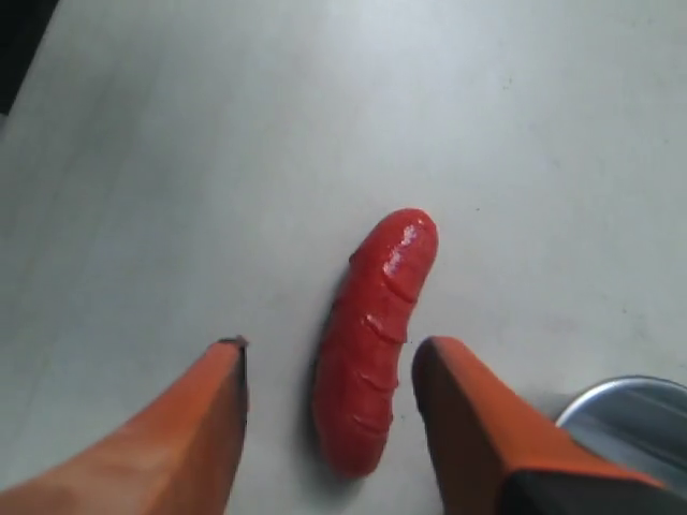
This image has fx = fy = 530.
How far does the point at 383,99 lie from the point of view of this shot?
22.2 cm

How far does the point at 163,348 lie from the point of view of this shot?
18.6 cm

How far does the point at 347,181 lie from the point of view of this shot?
21.1 cm

